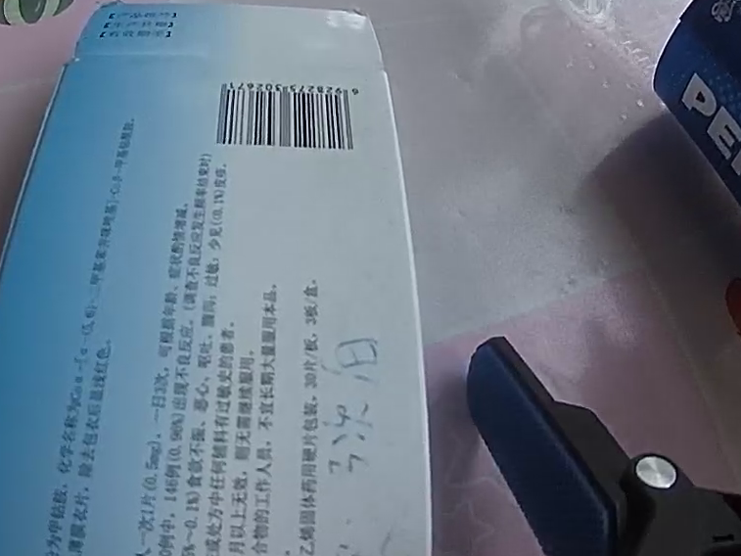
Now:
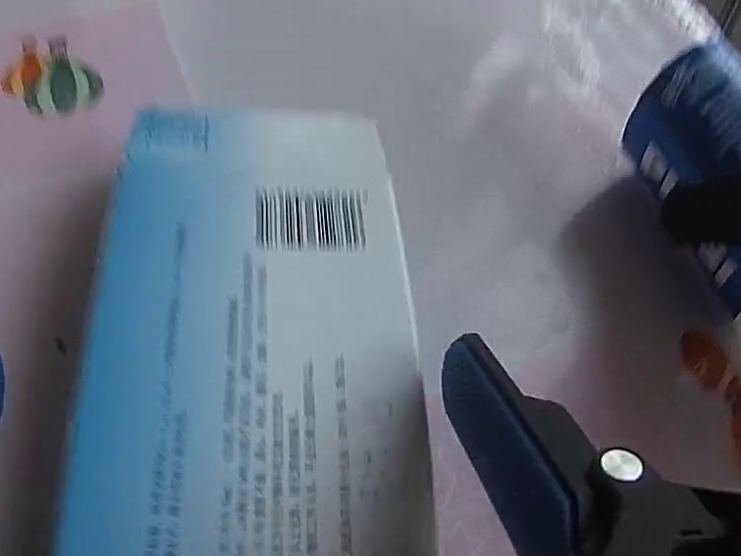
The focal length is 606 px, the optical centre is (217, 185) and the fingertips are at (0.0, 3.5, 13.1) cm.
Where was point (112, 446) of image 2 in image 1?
[15, 384]
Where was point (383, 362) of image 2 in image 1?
[368, 292]
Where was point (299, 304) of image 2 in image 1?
[264, 216]
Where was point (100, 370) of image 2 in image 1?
[14, 292]
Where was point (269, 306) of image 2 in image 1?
[226, 217]
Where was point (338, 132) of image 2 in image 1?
[326, 24]
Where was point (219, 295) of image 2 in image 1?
[166, 204]
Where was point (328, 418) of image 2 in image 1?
[292, 360]
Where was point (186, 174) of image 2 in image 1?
[142, 68]
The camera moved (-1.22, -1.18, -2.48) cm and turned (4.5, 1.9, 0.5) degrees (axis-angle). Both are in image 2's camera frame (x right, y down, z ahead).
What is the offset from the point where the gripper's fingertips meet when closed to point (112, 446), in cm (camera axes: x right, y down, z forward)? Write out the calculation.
Same point in image 1: (15, 384)
Lens distortion: significant, but it mostly cancels in the depth
With the camera's turn undone = (15, 384) rotated by (-4.5, -1.9, -0.5) degrees = (-12, 443)
Parallax in x = -12 − 112 = -124 px
Pixels from centre = -12 − 217 = -229 px
Depth = (focal length × move right − pixels from centre × move ahead) / parallax = (606 × (-1.22) − (-229) × (-2.48)) / (-124) = (-739.32 − 567.92) / (-124) = -1307.24 / (-124) = 10.5 cm
Right of the camera ≈ -2.0 cm
Down from the camera ≈ 5.0 cm
Offset = (right, down, depth) − fingertips = (-2.0, 5.0, 10.5) − (0.0, 3.5, 13.1) = (-2.0, 1.5, -2.6) cm
Would closing now pinch that exact spot? maybe
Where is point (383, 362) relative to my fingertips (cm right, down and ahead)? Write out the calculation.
Same point in image 1: (368, 292)
Lens distortion: too large to triangulate
Depth ≈ 12.4 cm
Right of the camera ≈ 3.6 cm
Down from the camera ≈ 3.8 cm
Offset = (right, down, depth) − fingertips = (3.6, 3.8, 12.4) − (0.0, 3.5, 13.1) = (3.6, 0.3, -0.7) cm
Would closing now pinch that exact spot? maybe
